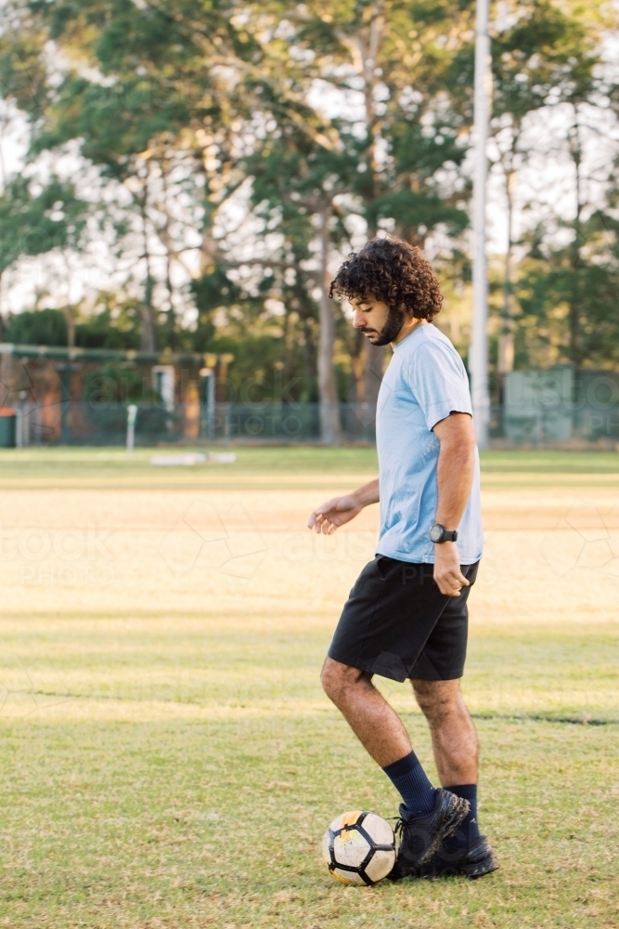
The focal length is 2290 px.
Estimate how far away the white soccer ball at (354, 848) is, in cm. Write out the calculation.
Edges: (358, 809), (358, 886)
Physical size ≈ 24.0 cm
Apparent size = 886 − 809 = 77 px
Distance from the camera = focal length × physical size / apparent size = 2290 × 24.0 / 77 = 713.8 cm
